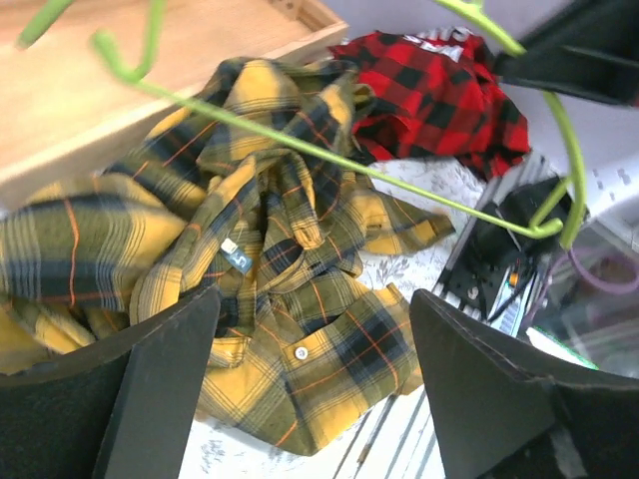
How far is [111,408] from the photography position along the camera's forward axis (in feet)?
0.236

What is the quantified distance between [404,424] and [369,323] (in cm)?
12.2

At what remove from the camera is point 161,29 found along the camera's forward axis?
1.898ft

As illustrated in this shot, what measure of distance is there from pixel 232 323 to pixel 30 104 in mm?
364

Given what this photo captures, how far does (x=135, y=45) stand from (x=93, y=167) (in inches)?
8.99

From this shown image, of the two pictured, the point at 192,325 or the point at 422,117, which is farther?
the point at 422,117

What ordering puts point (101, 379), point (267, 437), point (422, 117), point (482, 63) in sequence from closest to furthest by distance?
point (101, 379), point (267, 437), point (422, 117), point (482, 63)

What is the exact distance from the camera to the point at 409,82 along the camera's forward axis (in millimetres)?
569

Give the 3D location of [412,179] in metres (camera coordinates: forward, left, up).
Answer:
(0.606, -0.142, 0.102)

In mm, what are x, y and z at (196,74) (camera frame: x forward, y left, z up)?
(559, 182, 247)

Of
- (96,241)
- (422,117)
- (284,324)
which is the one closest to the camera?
(96,241)

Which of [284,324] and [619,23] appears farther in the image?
[284,324]

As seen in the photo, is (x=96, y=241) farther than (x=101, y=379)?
Yes

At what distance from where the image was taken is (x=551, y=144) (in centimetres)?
73.5

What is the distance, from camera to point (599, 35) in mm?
222

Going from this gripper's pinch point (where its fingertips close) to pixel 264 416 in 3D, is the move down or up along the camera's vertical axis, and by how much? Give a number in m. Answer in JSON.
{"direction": "down", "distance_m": 0.128}

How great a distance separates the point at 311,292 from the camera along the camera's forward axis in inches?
16.60

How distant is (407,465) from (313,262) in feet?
0.770

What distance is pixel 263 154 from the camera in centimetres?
35.6

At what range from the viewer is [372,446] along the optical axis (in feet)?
1.310

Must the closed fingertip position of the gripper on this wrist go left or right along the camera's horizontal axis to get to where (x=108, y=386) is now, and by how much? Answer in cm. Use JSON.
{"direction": "left", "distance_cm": 3.6}

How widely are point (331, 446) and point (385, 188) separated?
1.163 ft

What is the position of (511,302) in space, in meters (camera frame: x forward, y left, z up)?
(0.549, -0.270, -0.083)

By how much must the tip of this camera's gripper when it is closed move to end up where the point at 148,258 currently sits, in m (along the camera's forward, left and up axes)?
(0.146, 0.129, 0.008)

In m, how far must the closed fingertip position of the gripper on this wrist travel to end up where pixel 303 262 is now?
0.279

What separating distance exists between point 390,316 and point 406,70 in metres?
0.381

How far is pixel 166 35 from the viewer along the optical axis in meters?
0.577
